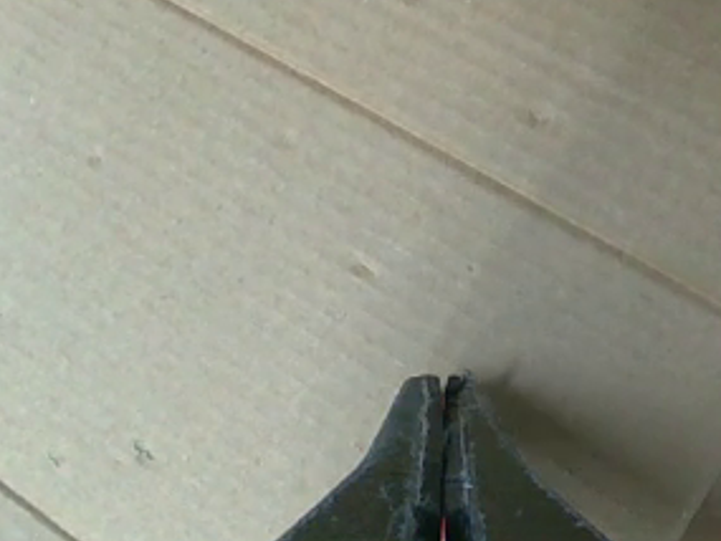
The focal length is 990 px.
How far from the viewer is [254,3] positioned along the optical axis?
168 millimetres

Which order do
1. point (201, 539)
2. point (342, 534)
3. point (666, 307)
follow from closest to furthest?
1. point (342, 534)
2. point (666, 307)
3. point (201, 539)

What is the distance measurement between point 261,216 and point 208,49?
3.0 cm

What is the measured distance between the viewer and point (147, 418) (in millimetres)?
173

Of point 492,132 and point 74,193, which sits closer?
point 492,132

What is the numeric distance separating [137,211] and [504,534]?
0.349 ft

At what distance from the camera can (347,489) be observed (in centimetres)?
10.2

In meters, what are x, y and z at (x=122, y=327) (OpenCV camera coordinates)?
(-0.041, 0.010, 0.175)

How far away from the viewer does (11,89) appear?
0.19m

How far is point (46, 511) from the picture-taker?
18.1 cm

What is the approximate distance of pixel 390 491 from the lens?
0.331 feet

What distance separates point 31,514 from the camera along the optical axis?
18.2cm

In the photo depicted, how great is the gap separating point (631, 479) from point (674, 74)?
0.197 feet

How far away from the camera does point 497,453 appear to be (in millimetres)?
112

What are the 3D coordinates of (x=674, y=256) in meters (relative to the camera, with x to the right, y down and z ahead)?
(0.046, -0.002, 0.141)

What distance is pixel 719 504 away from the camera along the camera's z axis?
138mm

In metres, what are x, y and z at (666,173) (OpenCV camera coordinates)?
(0.045, -0.014, 0.142)

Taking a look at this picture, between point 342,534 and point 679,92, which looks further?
point 679,92

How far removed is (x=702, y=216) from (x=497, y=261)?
31 millimetres

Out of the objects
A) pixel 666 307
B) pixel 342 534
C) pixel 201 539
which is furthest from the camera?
pixel 201 539

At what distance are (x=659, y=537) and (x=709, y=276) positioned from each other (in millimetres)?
39
